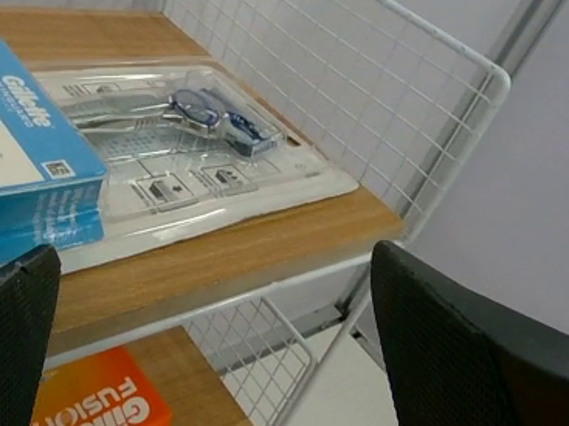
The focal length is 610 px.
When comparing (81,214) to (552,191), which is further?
(552,191)

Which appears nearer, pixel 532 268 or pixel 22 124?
pixel 22 124

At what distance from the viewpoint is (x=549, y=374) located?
0.076 metres

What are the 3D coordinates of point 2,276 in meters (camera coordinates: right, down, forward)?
(-0.054, 0.012, 0.111)

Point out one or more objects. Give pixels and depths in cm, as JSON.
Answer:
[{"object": "shelf", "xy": [237, 248], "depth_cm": 19.4}]

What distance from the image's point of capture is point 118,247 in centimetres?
17.0

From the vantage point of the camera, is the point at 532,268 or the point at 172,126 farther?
the point at 532,268

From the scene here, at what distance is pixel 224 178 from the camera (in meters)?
0.214

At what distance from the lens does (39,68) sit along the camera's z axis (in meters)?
0.233

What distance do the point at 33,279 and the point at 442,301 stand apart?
0.267ft

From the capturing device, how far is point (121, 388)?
0.975 ft

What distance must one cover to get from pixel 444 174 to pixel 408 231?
0.028 m

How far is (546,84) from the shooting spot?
0.657 m

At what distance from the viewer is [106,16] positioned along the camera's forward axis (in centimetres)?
29.8

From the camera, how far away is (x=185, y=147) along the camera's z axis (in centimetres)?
22.1

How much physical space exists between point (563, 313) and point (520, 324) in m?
0.654

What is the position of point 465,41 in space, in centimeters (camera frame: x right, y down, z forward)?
(17.7, -17.1, 61.4)

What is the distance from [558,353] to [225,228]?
4.99 inches
